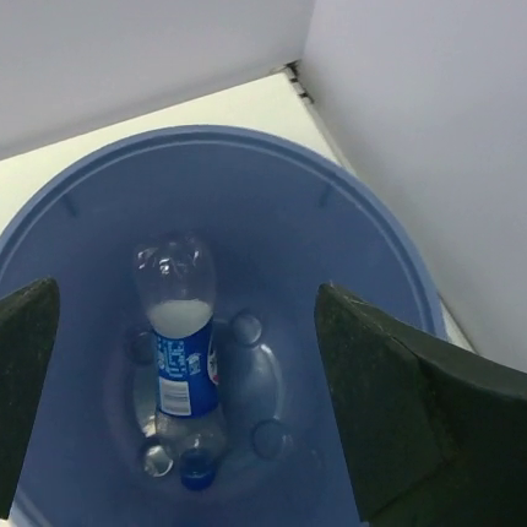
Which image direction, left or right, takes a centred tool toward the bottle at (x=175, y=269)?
left
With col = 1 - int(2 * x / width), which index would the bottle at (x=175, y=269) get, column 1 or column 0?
column 1
